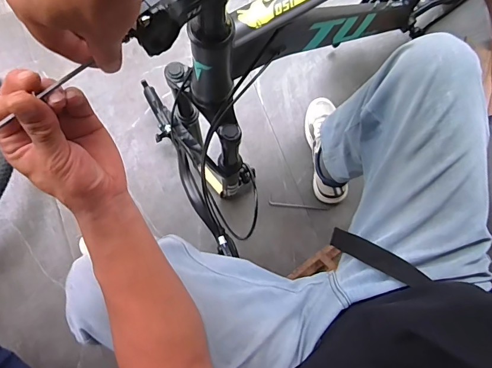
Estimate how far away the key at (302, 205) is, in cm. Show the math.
Edge pixels: (268, 200), (327, 210)
True size ≈ 15.8 cm
Apparent size = sqrt((327 - 268)^2 + (210 - 200)^2) = 60 px
Focal length ≈ 380 px
Depth = focal length * true size / apparent size = 380 * 15.8 / 60 = 100.1 cm
